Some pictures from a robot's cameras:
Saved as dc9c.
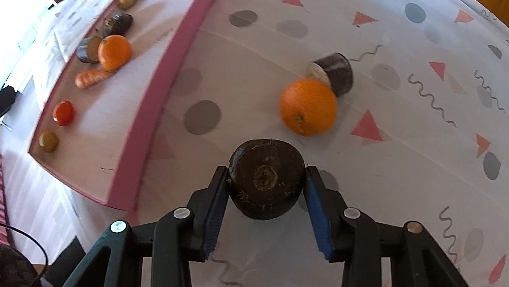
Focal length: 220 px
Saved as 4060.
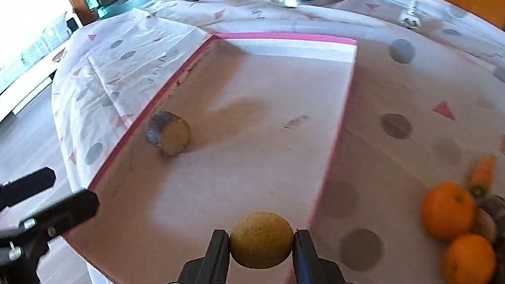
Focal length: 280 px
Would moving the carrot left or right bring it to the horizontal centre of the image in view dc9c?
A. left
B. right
B. right
